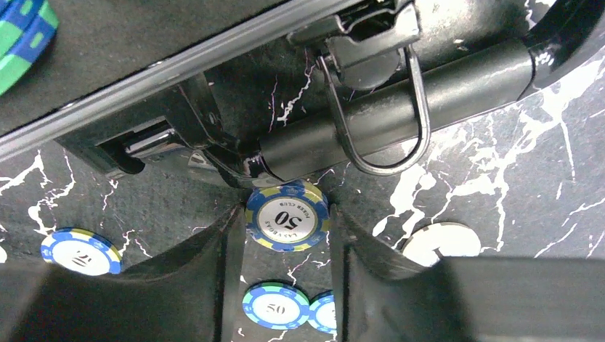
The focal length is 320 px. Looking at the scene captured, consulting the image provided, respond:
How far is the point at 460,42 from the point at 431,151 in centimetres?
4.4

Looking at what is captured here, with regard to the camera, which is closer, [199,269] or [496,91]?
[199,269]

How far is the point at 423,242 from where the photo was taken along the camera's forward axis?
0.159 metres

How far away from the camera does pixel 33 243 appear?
164 mm

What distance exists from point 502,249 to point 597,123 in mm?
73

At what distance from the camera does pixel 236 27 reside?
0.201 ft

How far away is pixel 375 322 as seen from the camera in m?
0.049

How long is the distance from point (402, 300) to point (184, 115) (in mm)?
61

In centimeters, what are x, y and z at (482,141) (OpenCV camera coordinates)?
(7.6, -1.2, 13.1)

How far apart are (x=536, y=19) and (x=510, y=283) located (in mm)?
114

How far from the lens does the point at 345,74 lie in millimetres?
89

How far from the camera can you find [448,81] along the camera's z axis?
9.7 centimetres

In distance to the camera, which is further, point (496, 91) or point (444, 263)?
point (496, 91)

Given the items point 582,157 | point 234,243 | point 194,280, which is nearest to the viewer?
point 194,280

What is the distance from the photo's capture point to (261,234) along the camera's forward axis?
0.145 m

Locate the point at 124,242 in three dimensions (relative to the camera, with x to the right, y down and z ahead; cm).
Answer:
(-9.3, 3.7, 16.3)

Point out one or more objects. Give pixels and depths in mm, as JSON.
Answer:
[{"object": "case handle", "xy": [402, 84], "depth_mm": 98}]

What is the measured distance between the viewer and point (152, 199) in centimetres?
14.8
